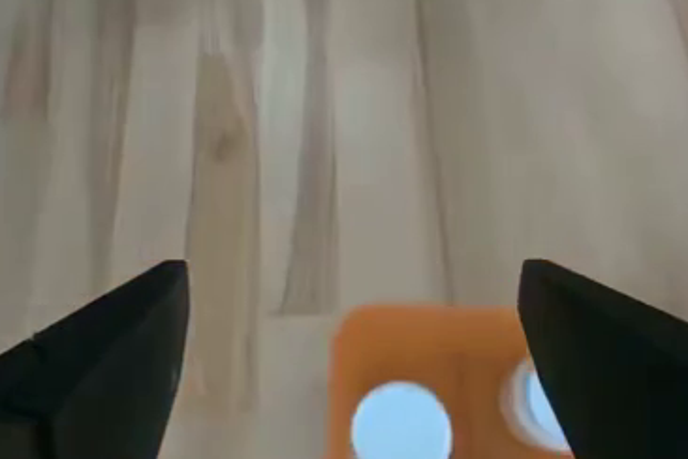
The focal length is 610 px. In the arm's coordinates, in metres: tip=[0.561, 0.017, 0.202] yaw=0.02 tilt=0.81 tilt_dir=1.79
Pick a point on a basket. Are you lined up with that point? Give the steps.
Basket: pixel (438, 345)
Where the gripper would land if lowered straight down: (414, 386)
Gap right in the image ≈ 0.011 m
Gap up in the image ≈ 0.027 m
Image right, in the arm's axes = (cos(yaw), sin(yaw)) = (cos(0.02), sin(0.02)) = (1.000, 0.020)
Image up, in the arm's axes = (-sin(yaw), cos(yaw)) = (-0.020, 1.000)
Move = gap right · image right + gap up · image up = 0.011 · (1.000, 0.020) + 0.027 · (-0.020, 1.000) = (0.010, 0.027) m
New position = tip + move = (0.561, 0.017) + (0.010, 0.027) = (0.571, 0.044) m
Distance to move = √(0.010² + 0.027²) = 0.029 m
Lined up (within 0.02 m)? 0.029 ≥ 0.02, so no
